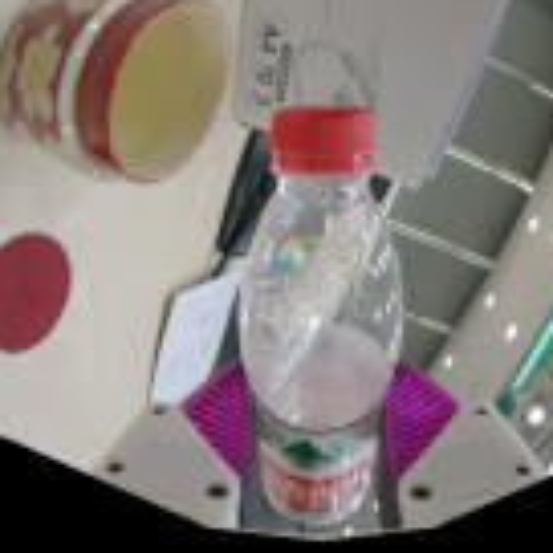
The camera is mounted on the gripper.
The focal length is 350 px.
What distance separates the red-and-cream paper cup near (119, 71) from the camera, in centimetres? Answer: 9 cm
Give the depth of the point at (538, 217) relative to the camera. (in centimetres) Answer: 354 cm
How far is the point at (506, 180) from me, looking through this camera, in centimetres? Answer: 408 cm
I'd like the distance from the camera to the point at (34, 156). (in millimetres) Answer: 159 mm
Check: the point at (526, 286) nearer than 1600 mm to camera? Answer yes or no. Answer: no
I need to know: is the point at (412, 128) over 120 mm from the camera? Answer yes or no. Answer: yes
